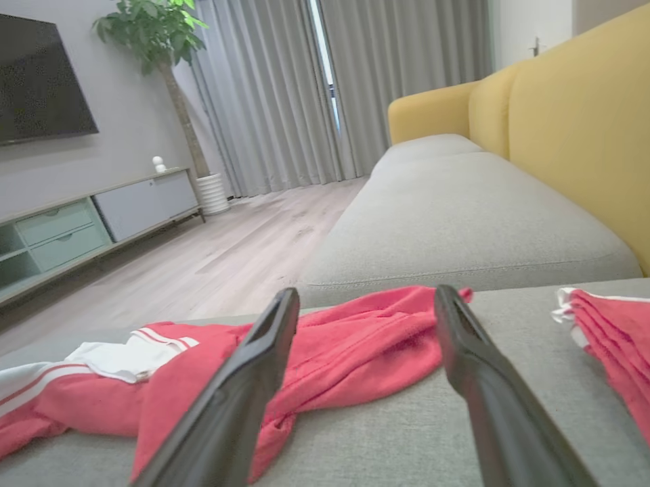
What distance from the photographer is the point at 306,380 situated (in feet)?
0.73

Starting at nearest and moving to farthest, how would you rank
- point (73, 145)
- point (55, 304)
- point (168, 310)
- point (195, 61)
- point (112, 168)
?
point (168, 310) < point (55, 304) < point (73, 145) < point (112, 168) < point (195, 61)

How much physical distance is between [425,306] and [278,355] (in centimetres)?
23.9

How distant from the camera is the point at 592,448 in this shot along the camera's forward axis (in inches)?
6.11

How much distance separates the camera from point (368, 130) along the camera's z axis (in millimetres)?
3476

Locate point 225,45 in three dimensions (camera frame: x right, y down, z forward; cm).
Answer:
(-98.2, -196.5, 356.8)

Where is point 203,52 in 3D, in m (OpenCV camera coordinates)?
(-1.215, -1.926, 3.637)

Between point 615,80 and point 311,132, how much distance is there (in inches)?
129.56

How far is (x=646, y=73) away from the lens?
436 millimetres

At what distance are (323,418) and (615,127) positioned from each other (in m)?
0.66

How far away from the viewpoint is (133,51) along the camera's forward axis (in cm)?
304.0

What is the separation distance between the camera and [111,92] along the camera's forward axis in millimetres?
2814

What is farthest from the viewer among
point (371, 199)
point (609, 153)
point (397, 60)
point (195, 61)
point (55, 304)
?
point (195, 61)

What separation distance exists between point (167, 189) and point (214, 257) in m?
1.01

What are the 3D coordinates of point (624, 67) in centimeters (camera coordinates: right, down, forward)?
(47.9, -28.6, 49.3)

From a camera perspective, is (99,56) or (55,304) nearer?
(55,304)

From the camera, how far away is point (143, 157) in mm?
3021

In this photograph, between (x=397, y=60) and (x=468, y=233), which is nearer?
(x=468, y=233)

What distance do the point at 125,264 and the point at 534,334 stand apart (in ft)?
8.48

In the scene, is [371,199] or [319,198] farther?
[319,198]

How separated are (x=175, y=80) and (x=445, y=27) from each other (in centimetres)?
242.9

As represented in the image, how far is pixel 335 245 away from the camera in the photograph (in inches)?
26.17

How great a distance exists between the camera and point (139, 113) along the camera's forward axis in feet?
9.99
